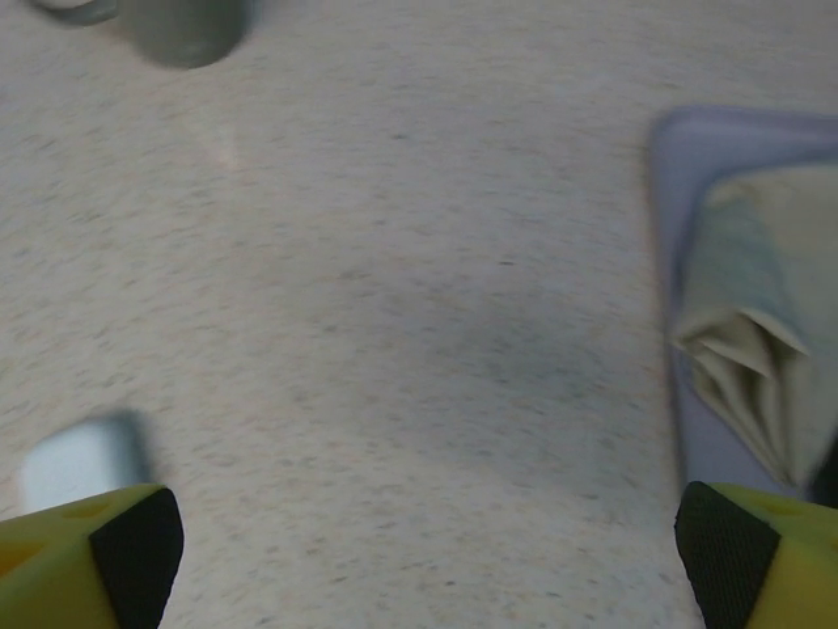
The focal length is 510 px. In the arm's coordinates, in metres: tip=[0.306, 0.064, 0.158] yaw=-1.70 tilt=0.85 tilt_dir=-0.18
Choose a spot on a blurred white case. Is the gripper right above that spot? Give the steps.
Blurred white case: at (85, 459)
Where the gripper would land: (408, 522)
Gap right in the picture ≈ -0.138 m
Gap up in the picture ≈ 0.024 m
Picture right, in the arm's axes = (cos(yaw), sin(yaw)) = (cos(-1.70), sin(-1.70)) = (-0.129, -0.992)
Picture up, in the arm's axes = (-sin(yaw), cos(yaw)) = (0.992, -0.129)
Move = gap right · picture right + gap up · picture up = -0.138 · (-0.129, -0.992) + 0.024 · (0.992, -0.129) = (0.042, 0.134) m
Goal = tip + move = (0.306, 0.064) + (0.042, 0.134) = (0.348, 0.198) m
Length of the move = √(0.042² + 0.134²) = 0.140 m
Lined up (within 0.02 m)? 0.140 ≥ 0.02, so no
